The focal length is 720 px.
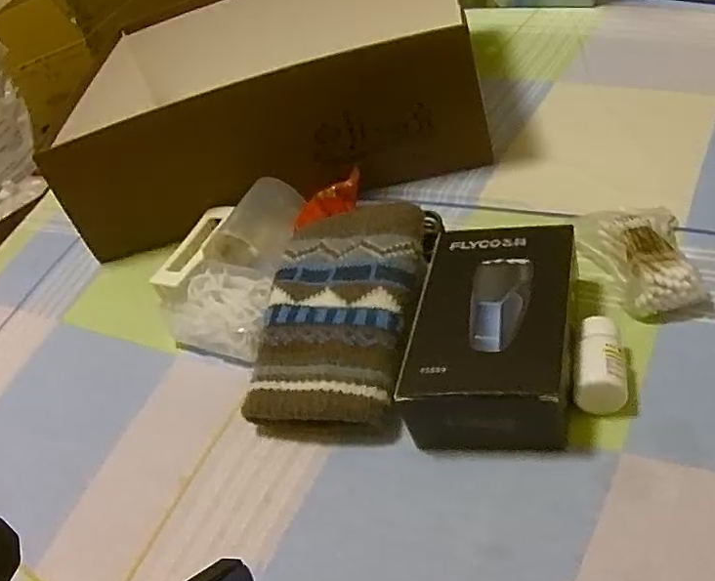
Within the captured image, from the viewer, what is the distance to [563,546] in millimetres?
304

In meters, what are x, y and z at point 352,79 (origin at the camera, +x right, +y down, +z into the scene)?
(-0.007, -0.144, 0.486)

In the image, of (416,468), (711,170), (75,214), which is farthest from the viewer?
(75,214)

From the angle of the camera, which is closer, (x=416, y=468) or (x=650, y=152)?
(x=416, y=468)

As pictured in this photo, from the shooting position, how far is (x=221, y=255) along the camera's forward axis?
50.0cm

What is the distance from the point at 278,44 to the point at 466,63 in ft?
0.993

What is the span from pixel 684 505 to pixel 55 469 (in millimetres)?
379

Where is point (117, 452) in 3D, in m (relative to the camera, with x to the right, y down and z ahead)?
(-0.153, 0.096, 0.434)

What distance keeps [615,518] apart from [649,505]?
0.017 m

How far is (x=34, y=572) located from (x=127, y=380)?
146mm

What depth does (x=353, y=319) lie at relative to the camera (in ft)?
1.318

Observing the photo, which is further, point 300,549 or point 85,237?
point 85,237

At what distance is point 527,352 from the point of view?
0.337 m

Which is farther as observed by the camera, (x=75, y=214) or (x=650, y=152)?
(x=75, y=214)

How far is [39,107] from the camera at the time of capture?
4.738ft

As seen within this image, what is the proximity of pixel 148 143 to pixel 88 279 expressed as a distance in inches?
5.45

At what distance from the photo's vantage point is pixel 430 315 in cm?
37.6

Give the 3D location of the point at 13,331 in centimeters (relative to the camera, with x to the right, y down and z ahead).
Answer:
(-29.5, 2.6, 57.3)

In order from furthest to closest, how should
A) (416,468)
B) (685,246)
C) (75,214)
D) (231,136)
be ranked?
1. (75,214)
2. (231,136)
3. (685,246)
4. (416,468)

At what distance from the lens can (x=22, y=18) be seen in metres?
1.312

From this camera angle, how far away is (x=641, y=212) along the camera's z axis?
44.5 cm

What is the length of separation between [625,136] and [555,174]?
0.069 m

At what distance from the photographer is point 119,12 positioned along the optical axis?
143.0 centimetres
